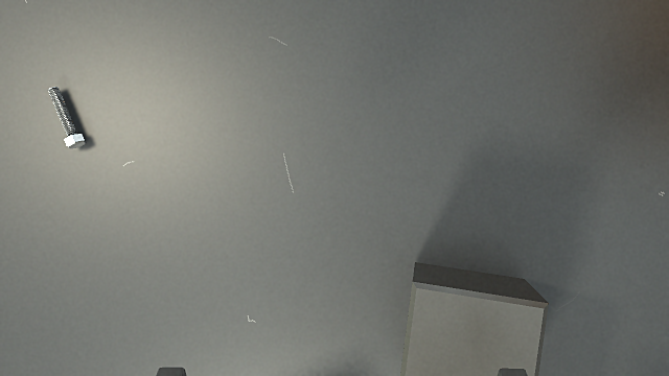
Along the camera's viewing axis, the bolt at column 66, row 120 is seven inches out.
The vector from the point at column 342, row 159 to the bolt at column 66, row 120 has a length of four inches.
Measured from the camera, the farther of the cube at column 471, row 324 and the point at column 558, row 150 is the point at column 558, row 150.
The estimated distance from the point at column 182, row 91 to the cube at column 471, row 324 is five inches.
